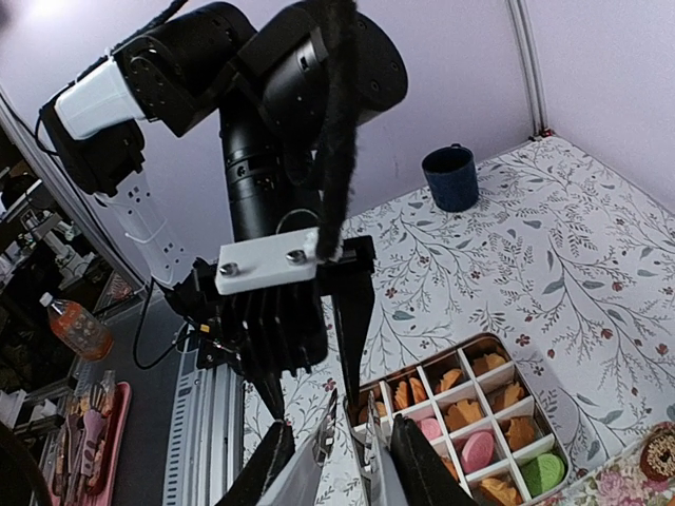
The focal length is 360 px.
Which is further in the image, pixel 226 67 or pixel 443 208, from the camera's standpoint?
pixel 443 208

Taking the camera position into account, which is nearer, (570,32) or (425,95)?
(570,32)

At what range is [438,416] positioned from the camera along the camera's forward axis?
0.308 metres

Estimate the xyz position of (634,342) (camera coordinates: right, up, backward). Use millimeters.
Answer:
(335, -103, -302)

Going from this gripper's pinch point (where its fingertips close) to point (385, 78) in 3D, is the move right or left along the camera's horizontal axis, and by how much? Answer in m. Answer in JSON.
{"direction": "right", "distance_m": 0.020}

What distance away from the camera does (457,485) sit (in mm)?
59

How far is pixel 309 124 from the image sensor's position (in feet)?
0.542

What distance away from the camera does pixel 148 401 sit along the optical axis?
544mm

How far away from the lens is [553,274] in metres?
0.422

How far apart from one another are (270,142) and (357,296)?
99 millimetres

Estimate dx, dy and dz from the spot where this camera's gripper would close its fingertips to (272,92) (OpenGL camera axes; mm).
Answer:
(-34, 130, -70)

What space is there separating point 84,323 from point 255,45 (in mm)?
779

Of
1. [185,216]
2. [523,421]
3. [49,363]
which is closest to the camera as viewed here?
[523,421]

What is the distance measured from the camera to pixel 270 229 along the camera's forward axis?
19.4 centimetres

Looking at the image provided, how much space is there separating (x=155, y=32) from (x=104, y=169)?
0.830ft

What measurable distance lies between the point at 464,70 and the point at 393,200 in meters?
0.305

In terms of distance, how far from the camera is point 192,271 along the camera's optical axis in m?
0.521

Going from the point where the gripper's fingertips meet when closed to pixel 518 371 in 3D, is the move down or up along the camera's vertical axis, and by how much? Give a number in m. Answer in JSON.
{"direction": "down", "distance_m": 0.065}

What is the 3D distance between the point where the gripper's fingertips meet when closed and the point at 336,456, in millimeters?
327

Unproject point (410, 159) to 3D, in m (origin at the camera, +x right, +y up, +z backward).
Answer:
(0.150, 0.189, -0.720)

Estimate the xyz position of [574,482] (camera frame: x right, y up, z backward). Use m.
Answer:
(0.213, -0.209, -0.229)

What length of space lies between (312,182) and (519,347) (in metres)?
0.324

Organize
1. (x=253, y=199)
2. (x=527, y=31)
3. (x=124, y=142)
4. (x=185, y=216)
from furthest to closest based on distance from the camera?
(x=185, y=216) > (x=527, y=31) > (x=124, y=142) > (x=253, y=199)

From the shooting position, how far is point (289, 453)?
0.081 metres

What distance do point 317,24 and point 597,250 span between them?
0.474m

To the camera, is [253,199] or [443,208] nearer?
[253,199]

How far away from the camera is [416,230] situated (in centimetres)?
60.4
